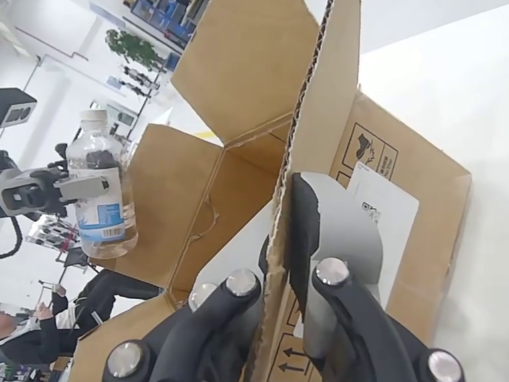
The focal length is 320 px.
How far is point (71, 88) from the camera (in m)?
5.287
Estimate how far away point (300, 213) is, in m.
0.110
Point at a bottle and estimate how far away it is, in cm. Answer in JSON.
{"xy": [106, 219], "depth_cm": 37.3}
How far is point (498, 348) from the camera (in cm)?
24.3
